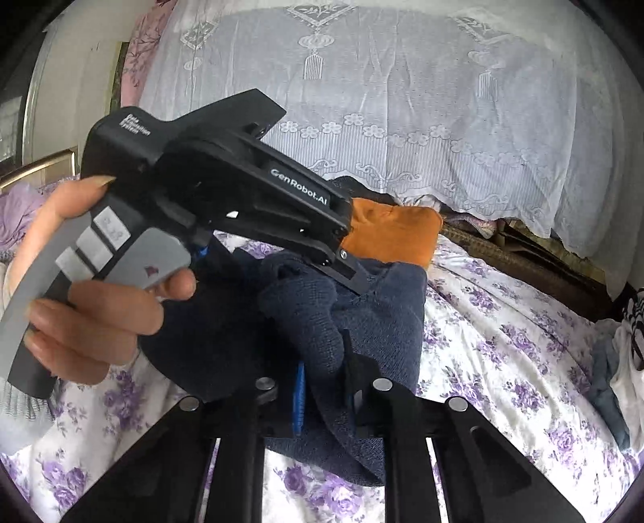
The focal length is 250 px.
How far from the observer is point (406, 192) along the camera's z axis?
0.562 meters

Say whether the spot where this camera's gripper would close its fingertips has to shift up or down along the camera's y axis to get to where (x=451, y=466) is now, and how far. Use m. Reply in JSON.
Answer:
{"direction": "down", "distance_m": 0.019}

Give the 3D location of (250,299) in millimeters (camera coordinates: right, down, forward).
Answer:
(-57, 20, 188)

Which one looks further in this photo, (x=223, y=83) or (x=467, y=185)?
(x=223, y=83)

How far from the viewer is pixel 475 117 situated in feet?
1.333

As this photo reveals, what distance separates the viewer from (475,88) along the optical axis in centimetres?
37.2

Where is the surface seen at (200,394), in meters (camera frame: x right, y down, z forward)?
(-0.085, 0.083, 0.141)

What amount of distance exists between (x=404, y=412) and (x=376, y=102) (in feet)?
2.124

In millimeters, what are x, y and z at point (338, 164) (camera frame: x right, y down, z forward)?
(39, -287, 605)

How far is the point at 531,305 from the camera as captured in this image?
0.299m

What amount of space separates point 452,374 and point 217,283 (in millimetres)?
239

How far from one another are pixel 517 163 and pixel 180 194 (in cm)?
62.9

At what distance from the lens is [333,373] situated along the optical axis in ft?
0.325

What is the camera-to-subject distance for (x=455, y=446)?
0.051 metres

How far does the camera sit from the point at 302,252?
5.02 inches

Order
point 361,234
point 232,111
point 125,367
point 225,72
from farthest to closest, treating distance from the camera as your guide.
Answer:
point 225,72 → point 361,234 → point 125,367 → point 232,111

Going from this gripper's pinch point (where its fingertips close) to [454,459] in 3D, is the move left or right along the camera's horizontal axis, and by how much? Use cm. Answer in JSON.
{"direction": "right", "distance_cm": 3.6}

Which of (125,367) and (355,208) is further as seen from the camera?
(355,208)

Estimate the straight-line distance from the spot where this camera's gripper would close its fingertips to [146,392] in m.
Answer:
0.142

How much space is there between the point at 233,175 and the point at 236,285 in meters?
0.126

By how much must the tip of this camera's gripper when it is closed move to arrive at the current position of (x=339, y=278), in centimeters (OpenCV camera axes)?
(0.9, -3.4, 2.3)

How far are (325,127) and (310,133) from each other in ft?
0.143

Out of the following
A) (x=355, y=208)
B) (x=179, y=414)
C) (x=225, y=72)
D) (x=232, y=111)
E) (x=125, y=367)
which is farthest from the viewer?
(x=225, y=72)

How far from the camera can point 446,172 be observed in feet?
1.633

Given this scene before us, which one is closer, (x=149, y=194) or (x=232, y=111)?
(x=149, y=194)

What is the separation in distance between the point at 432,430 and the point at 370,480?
8.0 centimetres

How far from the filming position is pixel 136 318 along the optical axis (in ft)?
0.269
